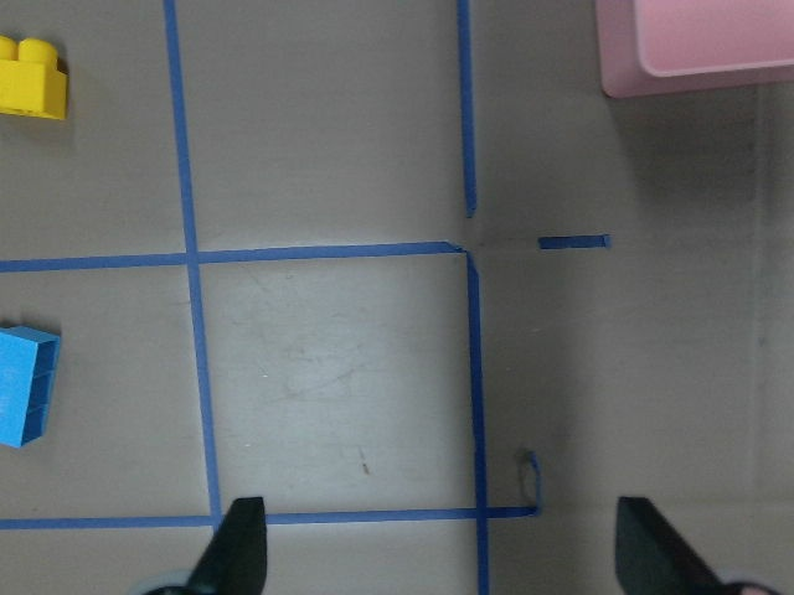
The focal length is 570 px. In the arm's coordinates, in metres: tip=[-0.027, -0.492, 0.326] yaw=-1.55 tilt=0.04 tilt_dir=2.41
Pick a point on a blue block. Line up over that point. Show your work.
Blue block: at (29, 352)
Going straight down, the gripper lands at: (425, 314)
Gap right in the picture: about -0.323 m
Gap up in the picture: about -0.023 m
Picture right, in the arm's axes = (cos(yaw), sin(yaw)) = (cos(-1.55), sin(-1.55)) = (0.021, -1.000)
Picture up, in the arm's axes = (-sin(yaw), cos(yaw)) = (1.000, 0.021)
Move = gap right * picture right + gap up * picture up = -0.323 * (0.021, -1.000) + (-0.023) * (1.000, 0.021) = (-0.030, 0.323) m
Goal = tip + move = (-0.027, -0.492) + (-0.030, 0.323) = (-0.057, -0.169) m
Length of the move = sqrt((-0.030)^2 + 0.323^2) = 0.324 m
Lined up already (within 0.02 m)? 0.324 >= 0.02, so no
